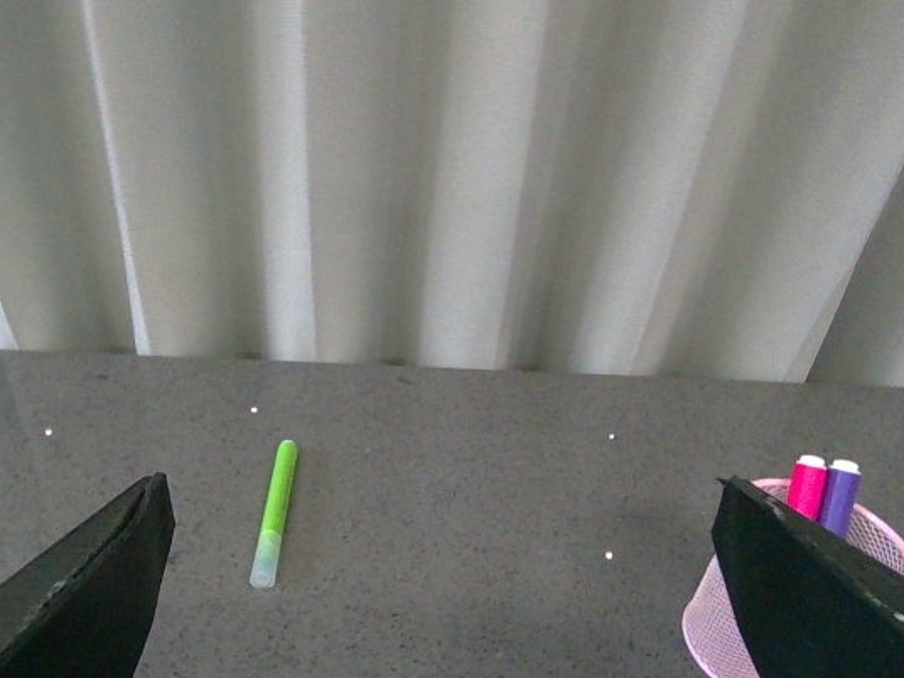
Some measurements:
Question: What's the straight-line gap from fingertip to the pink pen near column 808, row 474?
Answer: about 354 mm

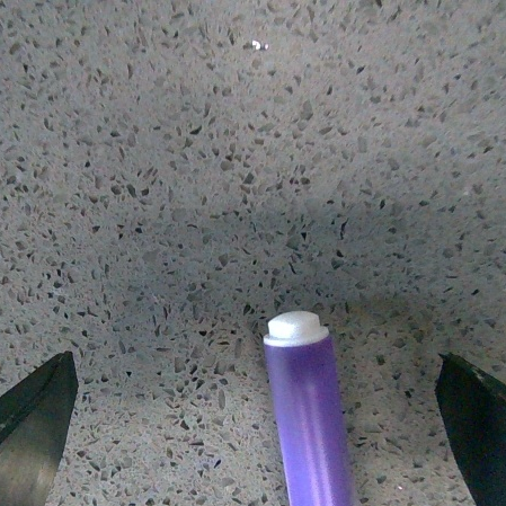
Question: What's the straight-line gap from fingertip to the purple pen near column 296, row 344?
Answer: about 12 mm

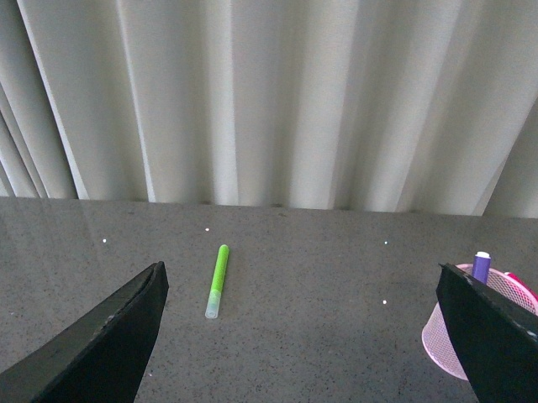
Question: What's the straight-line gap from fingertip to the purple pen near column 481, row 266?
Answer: about 355 mm

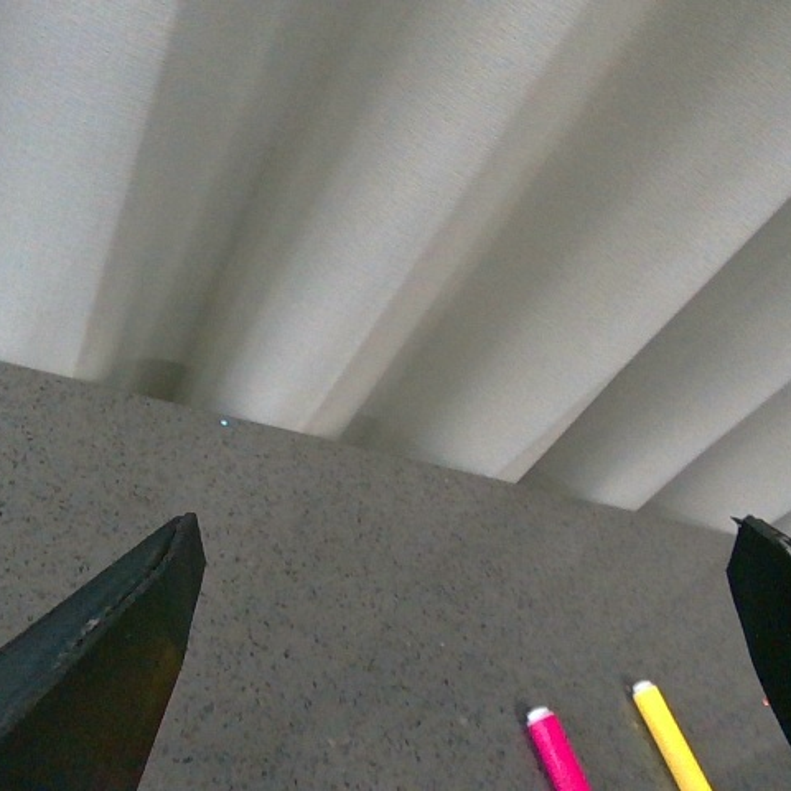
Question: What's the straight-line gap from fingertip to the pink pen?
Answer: about 283 mm

